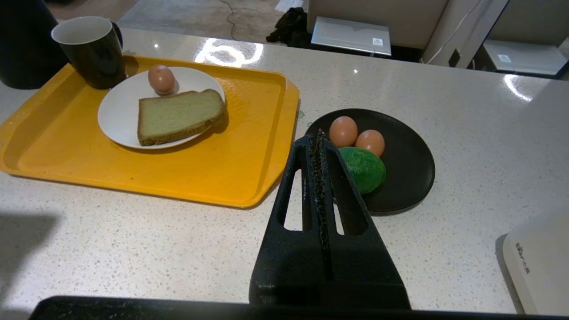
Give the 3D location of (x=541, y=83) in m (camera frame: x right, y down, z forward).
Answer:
(0.547, -0.166, 0.607)

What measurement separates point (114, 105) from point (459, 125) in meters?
0.60

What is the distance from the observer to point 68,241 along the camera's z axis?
34.7 centimetres

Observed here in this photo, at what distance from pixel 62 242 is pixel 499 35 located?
2.41m

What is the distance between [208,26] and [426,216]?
2.33 meters

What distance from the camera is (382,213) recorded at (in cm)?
39.1

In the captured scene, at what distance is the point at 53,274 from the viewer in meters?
0.32

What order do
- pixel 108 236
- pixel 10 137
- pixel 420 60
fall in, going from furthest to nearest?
pixel 420 60 → pixel 10 137 → pixel 108 236

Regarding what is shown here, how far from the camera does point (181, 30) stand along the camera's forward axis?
7.172ft

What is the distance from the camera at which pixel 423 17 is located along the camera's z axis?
1.83m

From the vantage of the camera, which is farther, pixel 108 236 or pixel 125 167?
pixel 125 167

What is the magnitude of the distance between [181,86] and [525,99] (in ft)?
2.23

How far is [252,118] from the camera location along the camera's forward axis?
0.49m

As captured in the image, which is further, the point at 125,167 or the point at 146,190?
the point at 125,167

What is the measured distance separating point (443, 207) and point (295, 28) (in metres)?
1.97

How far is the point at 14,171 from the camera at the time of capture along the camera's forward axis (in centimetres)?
38.6

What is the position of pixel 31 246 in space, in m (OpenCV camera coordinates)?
(-0.310, 0.104, 0.339)

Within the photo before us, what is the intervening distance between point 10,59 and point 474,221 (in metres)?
0.77

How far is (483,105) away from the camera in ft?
1.81

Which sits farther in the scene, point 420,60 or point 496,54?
point 420,60

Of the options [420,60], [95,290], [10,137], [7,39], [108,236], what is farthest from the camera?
[420,60]

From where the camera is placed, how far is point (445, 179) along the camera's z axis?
1.436 ft

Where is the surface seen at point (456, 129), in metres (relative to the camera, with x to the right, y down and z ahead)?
(0.302, -0.057, 0.508)
